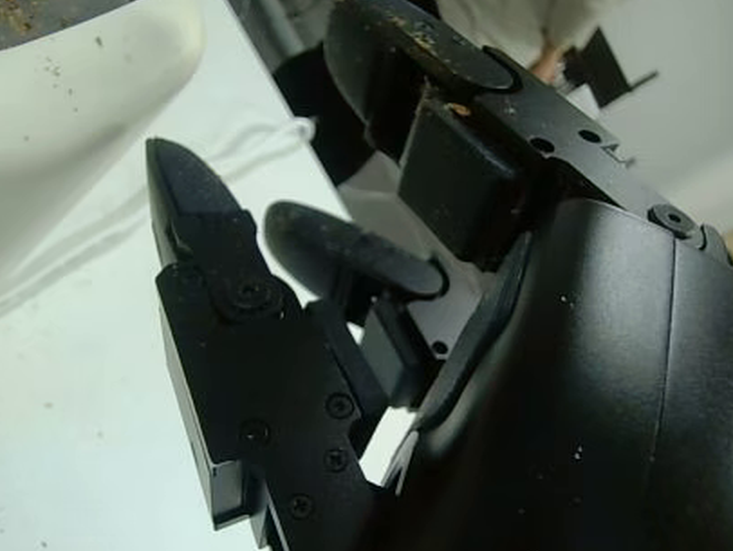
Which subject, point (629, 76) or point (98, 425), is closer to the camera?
point (98, 425)

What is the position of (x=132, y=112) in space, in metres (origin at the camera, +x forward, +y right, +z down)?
(0.118, -0.049, -0.034)

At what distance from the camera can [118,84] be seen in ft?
0.373

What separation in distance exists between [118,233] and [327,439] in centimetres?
27.0

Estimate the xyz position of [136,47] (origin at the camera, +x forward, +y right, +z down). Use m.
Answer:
(0.122, -0.049, -0.048)

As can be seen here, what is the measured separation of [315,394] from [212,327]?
0.019 meters

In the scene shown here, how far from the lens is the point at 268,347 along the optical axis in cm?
8.1

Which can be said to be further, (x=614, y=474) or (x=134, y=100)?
(x=134, y=100)

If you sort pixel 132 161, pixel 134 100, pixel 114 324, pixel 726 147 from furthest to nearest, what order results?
1. pixel 726 147
2. pixel 132 161
3. pixel 114 324
4. pixel 134 100

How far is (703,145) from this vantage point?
3008 millimetres

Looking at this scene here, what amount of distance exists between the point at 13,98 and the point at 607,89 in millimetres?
3552

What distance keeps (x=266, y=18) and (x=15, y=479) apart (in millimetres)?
2613

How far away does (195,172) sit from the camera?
4.10 inches

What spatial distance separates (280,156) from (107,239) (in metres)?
0.214

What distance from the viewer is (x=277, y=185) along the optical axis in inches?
18.01

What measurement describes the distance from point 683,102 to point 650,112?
0.170 metres

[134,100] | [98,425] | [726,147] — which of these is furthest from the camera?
[726,147]

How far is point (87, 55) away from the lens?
109 mm

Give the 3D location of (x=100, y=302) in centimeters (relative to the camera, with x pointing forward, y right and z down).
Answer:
(27.6, -13.3, 1.4)

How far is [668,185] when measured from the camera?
310.1cm

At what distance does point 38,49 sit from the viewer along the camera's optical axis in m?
0.099

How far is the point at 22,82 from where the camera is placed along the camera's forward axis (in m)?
0.093

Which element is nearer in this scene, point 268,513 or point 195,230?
point 268,513
